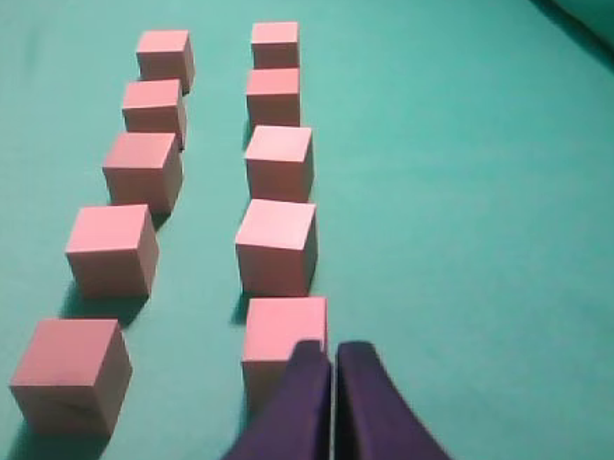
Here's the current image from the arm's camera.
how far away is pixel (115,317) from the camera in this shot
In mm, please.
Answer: around 297 millimetres
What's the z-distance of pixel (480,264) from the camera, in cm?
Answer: around 30.5 centimetres
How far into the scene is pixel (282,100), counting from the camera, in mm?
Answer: around 389 millimetres
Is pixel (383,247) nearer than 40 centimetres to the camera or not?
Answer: yes
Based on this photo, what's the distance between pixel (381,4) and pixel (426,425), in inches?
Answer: around 14.8 inches
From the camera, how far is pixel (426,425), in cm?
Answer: around 24.9 centimetres
